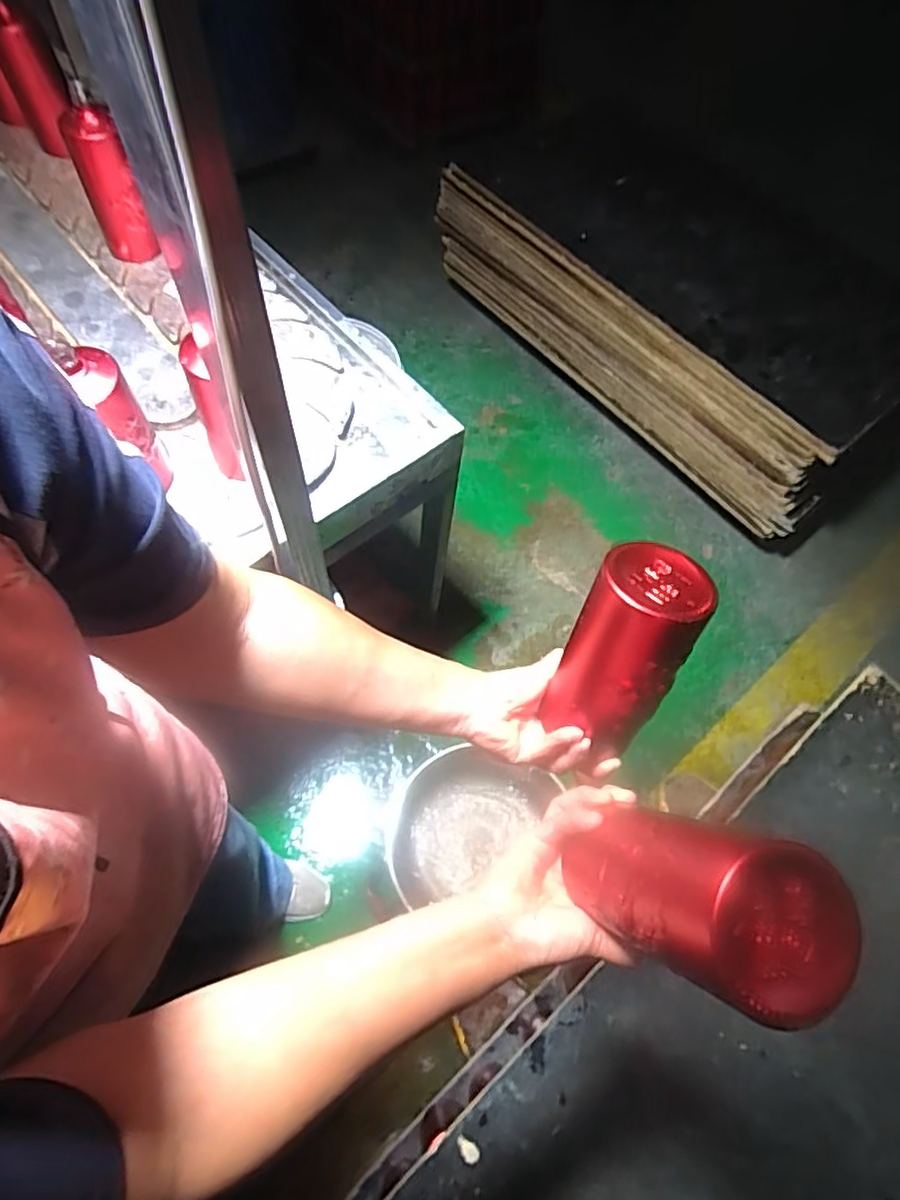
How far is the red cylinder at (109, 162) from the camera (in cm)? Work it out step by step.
Opposite edges: (72, 80), (141, 264)
Physical size ≈ 27.0 cm
Size in the image = √((141 - 72)² + (264 - 80)²) = 197 px
Focal length ≈ 650 px
Distance = focal length × physical size / size in the image = 650 × 27.0 / 197 = 89.1 cm
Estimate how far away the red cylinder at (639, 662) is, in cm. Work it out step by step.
Opposite edges: (659, 544), (551, 731)
Physical size ≈ 16.9 cm
Size in the image = √((659 - 551)² + (731 - 544)²) = 216 px
Distance = focal length × physical size / size in the image = 650 × 16.9 / 216 = 50.9 cm
